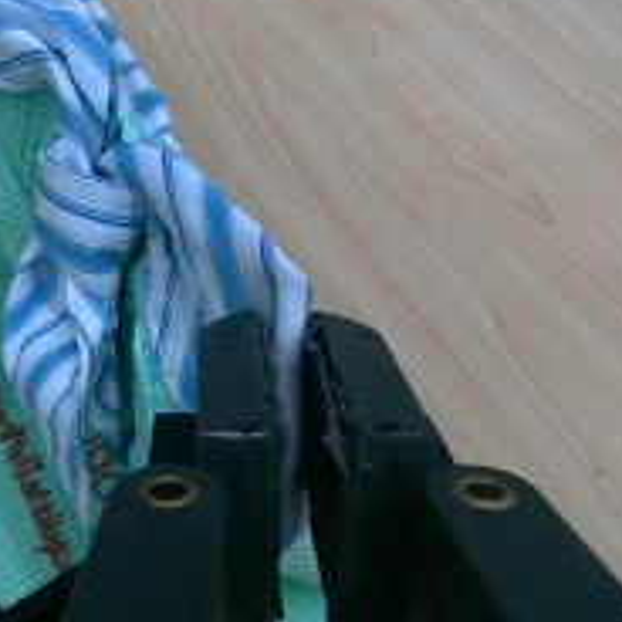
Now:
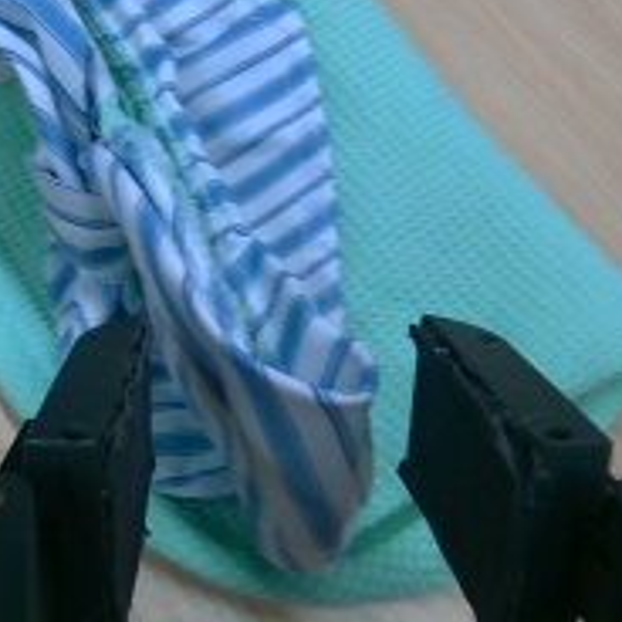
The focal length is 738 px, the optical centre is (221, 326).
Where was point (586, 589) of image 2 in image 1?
on the gripper
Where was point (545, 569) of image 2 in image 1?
on the gripper
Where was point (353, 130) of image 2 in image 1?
hidden
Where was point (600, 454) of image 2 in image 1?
on the gripper
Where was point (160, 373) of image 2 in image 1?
out of view
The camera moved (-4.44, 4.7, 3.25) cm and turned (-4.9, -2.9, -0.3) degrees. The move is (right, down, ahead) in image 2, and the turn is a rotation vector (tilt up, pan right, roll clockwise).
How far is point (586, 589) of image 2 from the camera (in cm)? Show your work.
Same point in image 1: it moves with the camera, so can't triangulate
Depth ≈ 7.1 cm
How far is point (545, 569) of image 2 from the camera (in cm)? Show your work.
Same point in image 1: it moves with the camera, so can't triangulate
Depth ≈ 7.2 cm
